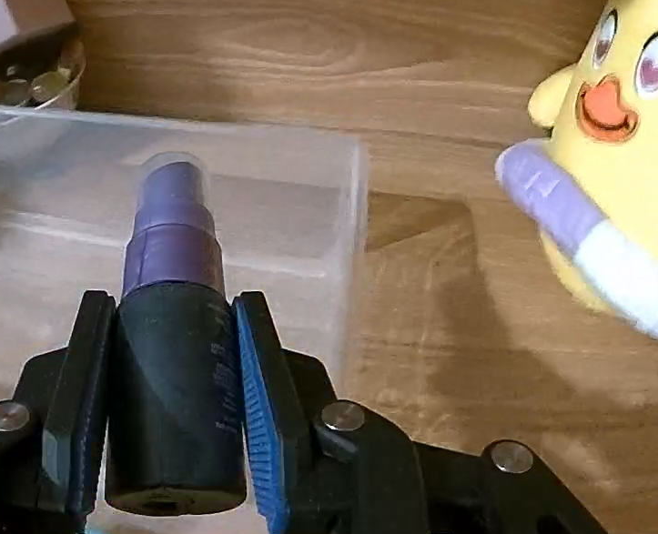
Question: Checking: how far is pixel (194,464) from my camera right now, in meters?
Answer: I'd say 0.085 meters.

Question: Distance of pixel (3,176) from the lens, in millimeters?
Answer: I'd say 267 millimeters.

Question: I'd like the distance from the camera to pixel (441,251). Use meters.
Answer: Looks like 0.302 meters.

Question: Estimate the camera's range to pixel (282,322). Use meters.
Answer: 0.262 meters from the camera.

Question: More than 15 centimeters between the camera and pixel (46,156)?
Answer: yes

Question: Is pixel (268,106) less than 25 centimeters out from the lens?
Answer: no

